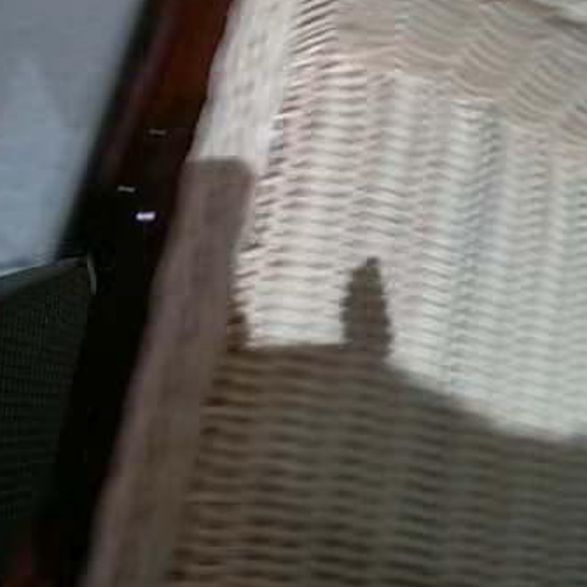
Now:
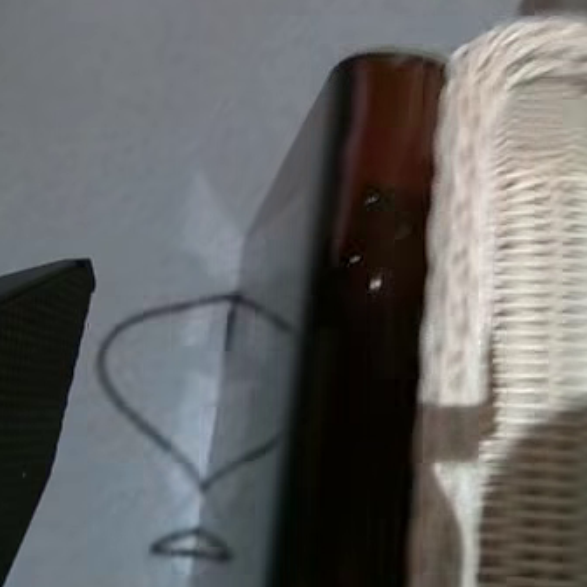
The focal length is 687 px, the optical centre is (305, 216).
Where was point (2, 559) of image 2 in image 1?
on the gripper
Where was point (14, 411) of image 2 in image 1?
on the gripper
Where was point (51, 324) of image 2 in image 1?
on the gripper
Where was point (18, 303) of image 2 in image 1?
on the gripper
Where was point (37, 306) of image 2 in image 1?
on the gripper
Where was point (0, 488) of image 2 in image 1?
on the gripper
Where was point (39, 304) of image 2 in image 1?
on the gripper
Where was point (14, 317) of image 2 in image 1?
on the gripper
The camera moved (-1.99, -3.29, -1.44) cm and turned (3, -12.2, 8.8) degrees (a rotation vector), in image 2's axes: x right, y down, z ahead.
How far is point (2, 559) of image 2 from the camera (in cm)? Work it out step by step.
In image 1: it moves with the camera, so can't triangulate
Estimated depth: about 8.2 cm
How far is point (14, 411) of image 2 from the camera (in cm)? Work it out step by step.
In image 1: it moves with the camera, so can't triangulate
Estimated depth: about 8.5 cm
